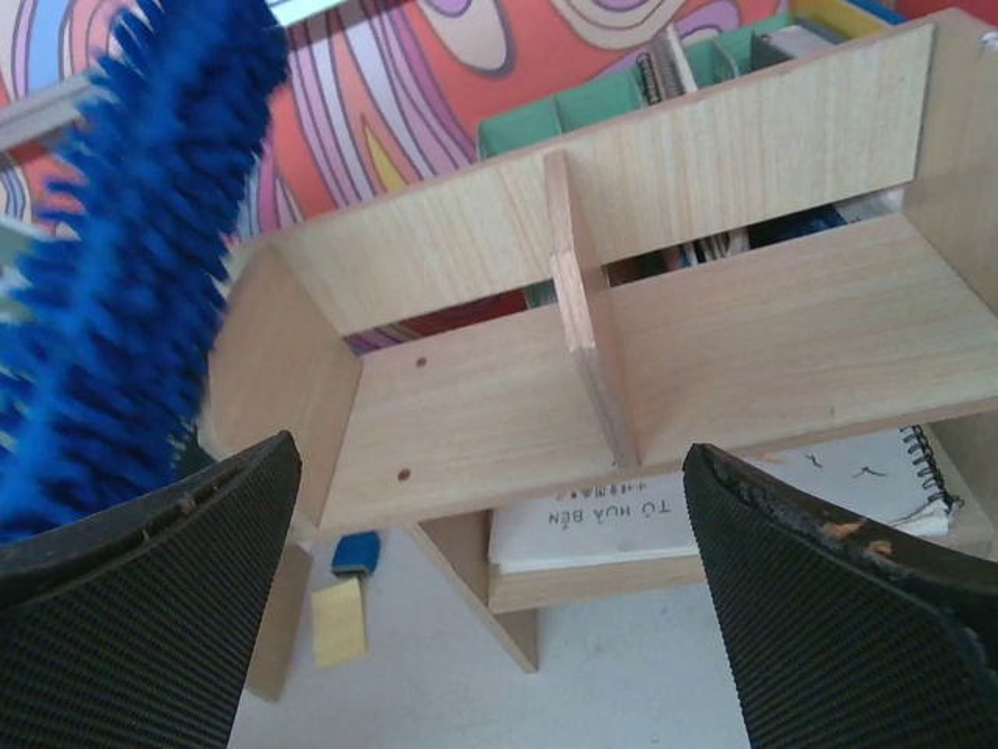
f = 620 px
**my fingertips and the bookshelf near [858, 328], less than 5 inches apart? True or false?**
False

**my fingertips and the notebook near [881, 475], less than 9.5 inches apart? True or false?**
False

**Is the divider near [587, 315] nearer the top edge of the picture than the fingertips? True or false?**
True

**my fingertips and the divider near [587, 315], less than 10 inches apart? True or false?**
True

